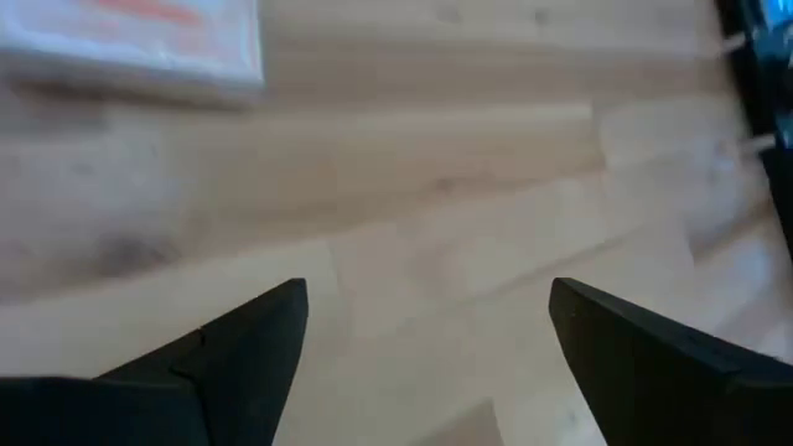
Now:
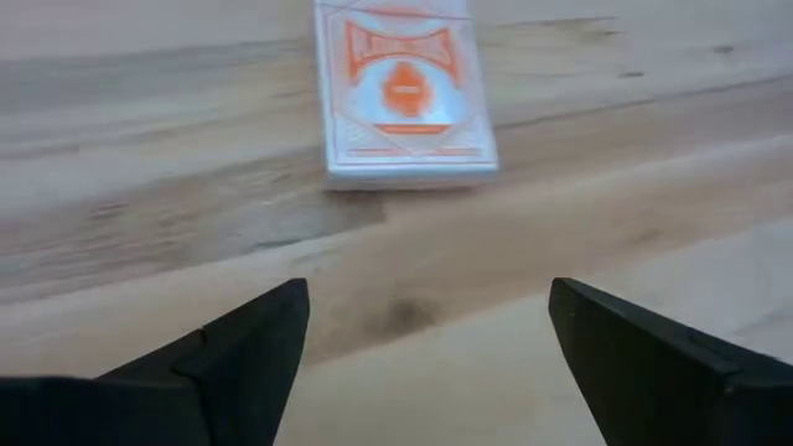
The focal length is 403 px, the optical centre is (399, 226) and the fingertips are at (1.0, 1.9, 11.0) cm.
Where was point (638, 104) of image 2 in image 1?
[450, 46]
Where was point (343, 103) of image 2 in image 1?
out of view
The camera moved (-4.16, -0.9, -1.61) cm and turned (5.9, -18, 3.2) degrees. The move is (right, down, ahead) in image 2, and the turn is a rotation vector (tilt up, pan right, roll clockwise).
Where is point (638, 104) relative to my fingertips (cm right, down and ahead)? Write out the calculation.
In image 1: (450, 46)
Lens distortion: small
Corrected for the turn = (450, 46) rotated by (-5.9, 18, -3.2) degrees = (573, 74)
Disparity in x = 573 - 638 = -65 px
Pixels from centre = 573 - 399 = 174 px
Depth = (focal length * move right - pixels from centre * move ahead) / disparity = (403 * (-4.16) - 174 * (-1.61)) / (-65) = (-1676.48 - (-280.14)) / (-65) = -1396.34 / (-65) = 21.5 cm
Right of the camera ≈ 12.9 cm
Down from the camera ≈ -6.6 cm
From the fingertips = (right, down, depth) - fingertips = (12.9, -6.6, 21.5) - (1.0, 1.9, 11.0) = (11.9, -8.5, 10.5) cm
Between the fingers? no
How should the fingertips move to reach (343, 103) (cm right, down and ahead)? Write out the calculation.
In image 1: out of view, so can't triangulate
Depth by eye ≈ 14.3 cm
Right of the camera = (x - centre x) * depth / focal length = (343 - 399) * 14.3 / 403 = -2.0 cm
Down from the camera = (y - centre y) * depth / focal length = (103 - 226) * 14.3 / 403 = -4.4 cm
From the fingertips = (right, down, depth) - fingertips = (-2.0, -4.4, 14.3) - (1.0, 1.9, 11.0) = (-3.0, -6.3, 3.3) cm
Between the fingers? no
